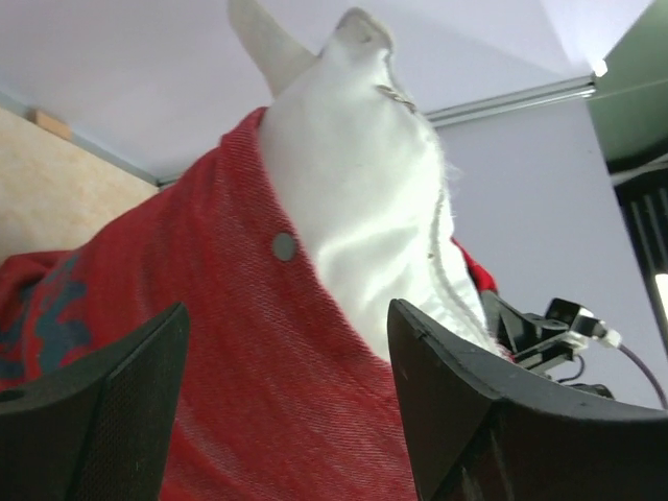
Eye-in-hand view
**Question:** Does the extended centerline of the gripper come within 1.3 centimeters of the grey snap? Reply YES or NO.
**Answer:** NO

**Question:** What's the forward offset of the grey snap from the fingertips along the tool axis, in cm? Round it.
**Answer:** 5 centimeters

